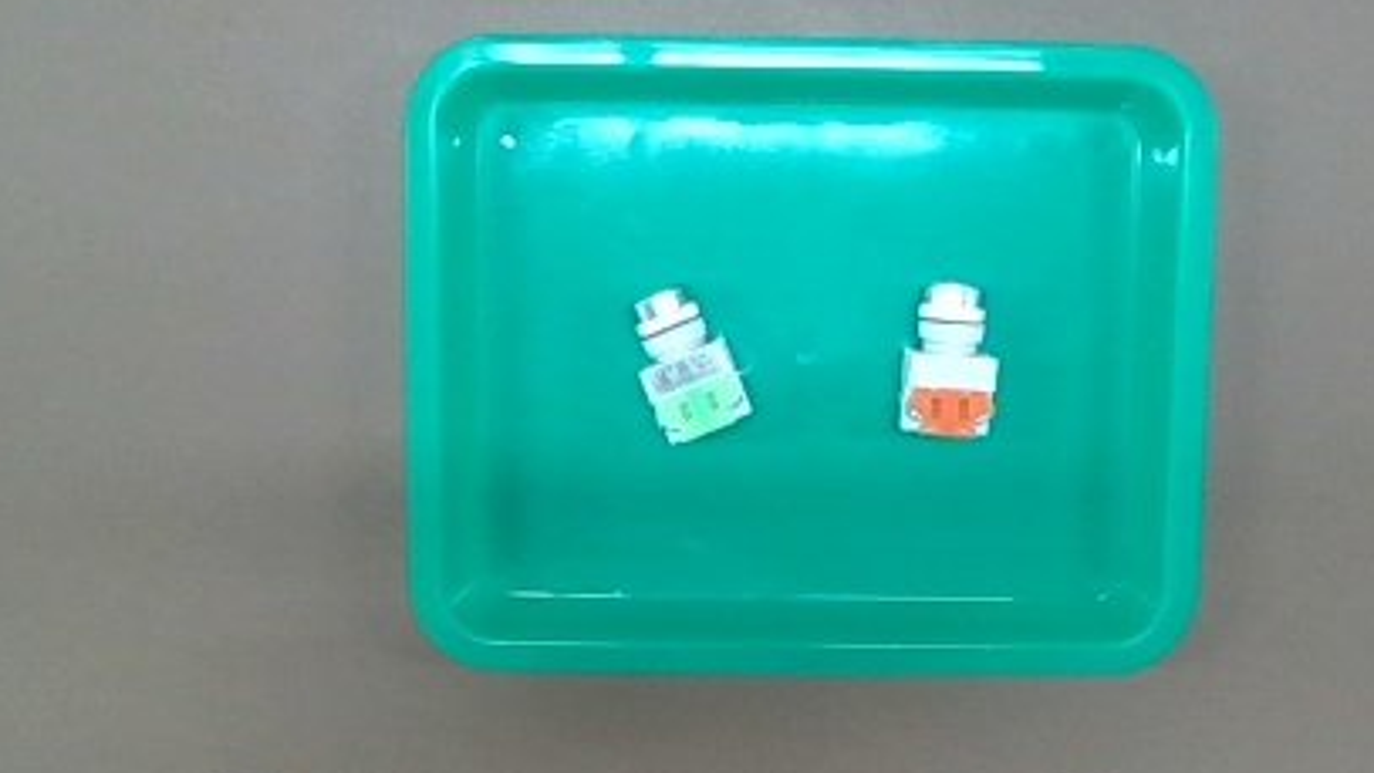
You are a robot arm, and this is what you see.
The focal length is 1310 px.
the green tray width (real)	330 millimetres
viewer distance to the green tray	560 millimetres
